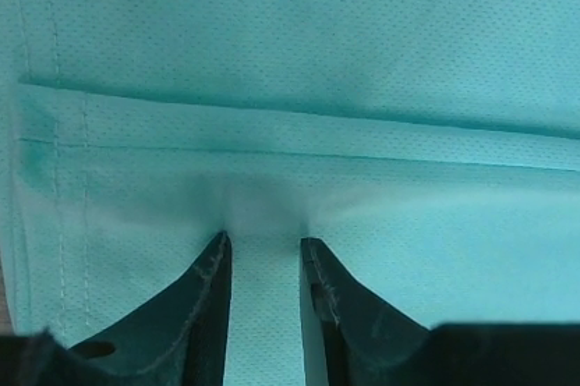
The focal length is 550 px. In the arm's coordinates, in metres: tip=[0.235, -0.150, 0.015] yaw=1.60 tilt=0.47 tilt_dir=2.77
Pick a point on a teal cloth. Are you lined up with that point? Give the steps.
Teal cloth: at (438, 62)
Going straight down, the gripper lands at: (263, 239)
Offset right in the picture ≈ 0.045 m
Offset up in the picture ≈ 0.049 m
Picture right, in the arm's axes = (cos(yaw), sin(yaw)) = (cos(1.60), sin(1.60)) = (-0.029, 1.000)
Picture up, in the arm's axes = (-sin(yaw), cos(yaw)) = (-1.000, -0.029)
Move = offset right × picture right + offset up × picture up = 0.045 × (-0.029, 1.000) + 0.049 × (-1.000, -0.029) = (-0.050, 0.044) m
Target = tip + move = (0.235, -0.150) + (-0.050, 0.044) = (0.185, -0.106) m
Distance to move = √((-0.050)² + 0.044²) = 0.067 m
Lined up (within 0.02 m)? 0.067 ≥ 0.02, so no
